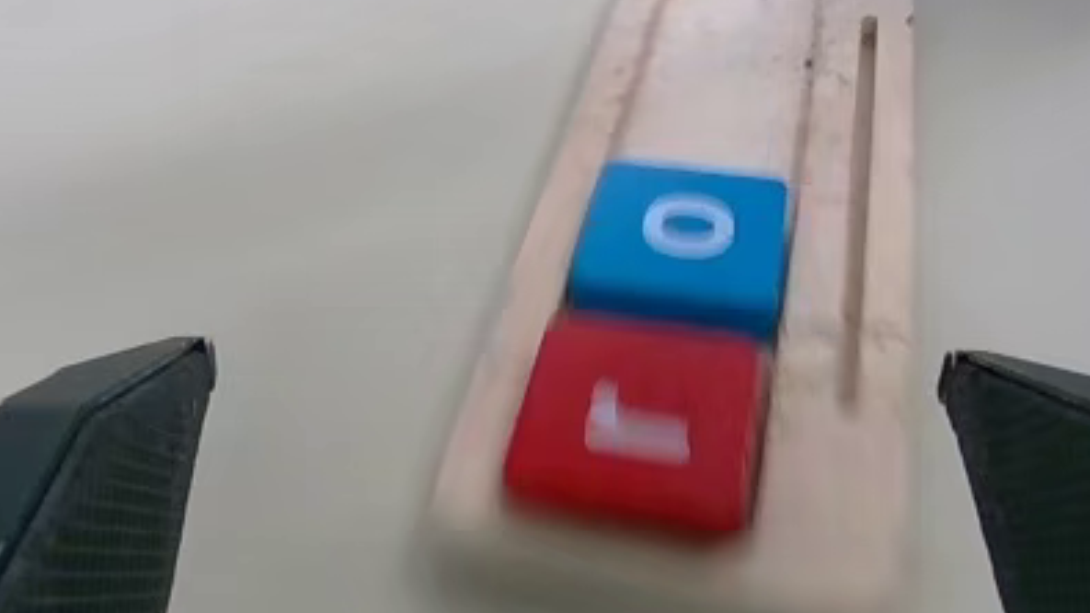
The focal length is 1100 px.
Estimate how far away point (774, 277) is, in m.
0.15
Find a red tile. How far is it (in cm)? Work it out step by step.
Position in the image: (641, 412)
Opposite edges: (522, 409), (756, 448)
Apparent span = √((756 - 522)² + (448 - 409)²) = 237 px
Actual span ≈ 2.8 cm
Distance = focal length × actual span / apparent span = 1100 × 2.8 / 237 = 13.0 cm
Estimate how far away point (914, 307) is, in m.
0.16
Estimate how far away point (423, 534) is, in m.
0.14
